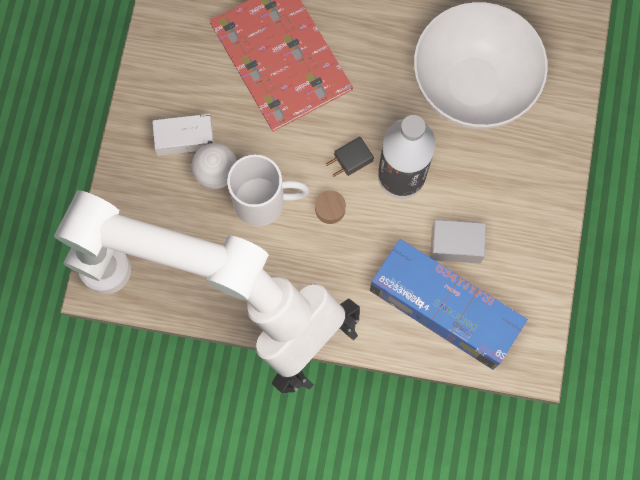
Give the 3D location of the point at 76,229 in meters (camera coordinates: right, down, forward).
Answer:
(-0.267, -0.012, 1.242)

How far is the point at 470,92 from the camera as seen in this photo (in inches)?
64.94

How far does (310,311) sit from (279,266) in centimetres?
23.7

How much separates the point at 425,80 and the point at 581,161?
0.253 metres

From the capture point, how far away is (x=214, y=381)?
7.537 feet

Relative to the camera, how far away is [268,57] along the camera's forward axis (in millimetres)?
1655

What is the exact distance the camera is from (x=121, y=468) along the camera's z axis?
7.401ft

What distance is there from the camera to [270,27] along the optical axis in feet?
5.467

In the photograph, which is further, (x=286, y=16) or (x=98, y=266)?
(x=286, y=16)

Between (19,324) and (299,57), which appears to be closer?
(299,57)

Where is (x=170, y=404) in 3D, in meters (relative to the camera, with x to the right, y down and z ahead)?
(-0.302, 0.332, 2.286)

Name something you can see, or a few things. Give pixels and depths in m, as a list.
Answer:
- ball (213, 165): 1.561 m
- bowl (480, 65): 1.659 m

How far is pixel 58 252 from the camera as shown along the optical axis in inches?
92.97

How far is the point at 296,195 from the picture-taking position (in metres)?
1.582

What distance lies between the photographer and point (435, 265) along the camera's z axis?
4.995 feet

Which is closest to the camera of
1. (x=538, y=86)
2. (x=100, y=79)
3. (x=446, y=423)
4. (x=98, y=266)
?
(x=98, y=266)

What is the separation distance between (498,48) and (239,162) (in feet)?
1.412

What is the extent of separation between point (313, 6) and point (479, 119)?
0.302 m
